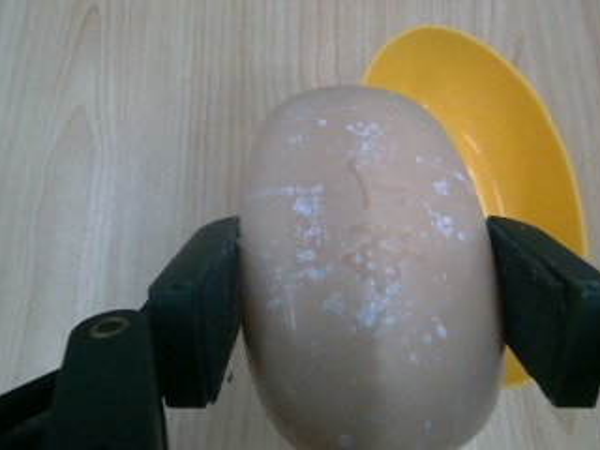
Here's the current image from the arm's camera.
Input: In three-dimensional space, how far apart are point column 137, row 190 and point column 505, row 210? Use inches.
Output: 6.4 in.
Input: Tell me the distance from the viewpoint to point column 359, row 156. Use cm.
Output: 7.8 cm.
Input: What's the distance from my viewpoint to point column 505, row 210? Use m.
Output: 0.155 m.
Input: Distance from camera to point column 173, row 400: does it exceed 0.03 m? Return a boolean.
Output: True
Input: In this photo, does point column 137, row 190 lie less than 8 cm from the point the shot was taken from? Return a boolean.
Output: False
